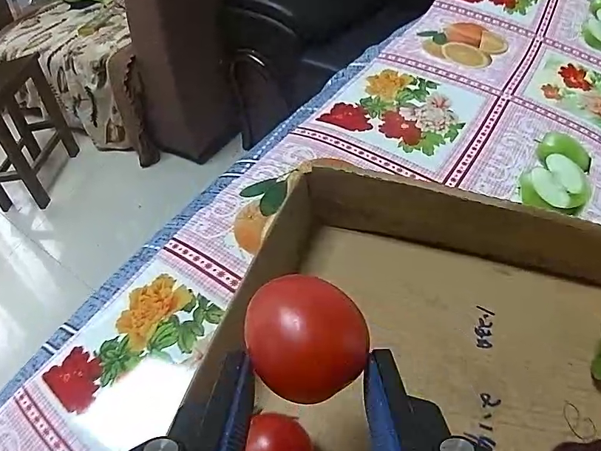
Input: Does the round red tomato at (x=307, y=339) lie farther from the camera than the cardboard box at (x=430, y=259), or closer to it?
[A] closer
[B] farther
Output: [A] closer
Input: The round red tomato at (x=307, y=339) stays where it is. Does the cardboard box at (x=430, y=259) need to be moved left or right to reach it?
[A] right
[B] left
Output: [B] left
Input: To get to the cardboard box at (x=430, y=259), what vertical direction in the photo does the round red tomato at (x=307, y=339) need to move in?
[A] down
[B] up
Output: [B] up
Input: Does the round red tomato at (x=307, y=339) have a width smaller than 10 mm?
[A] Yes
[B] No
Output: [B] No
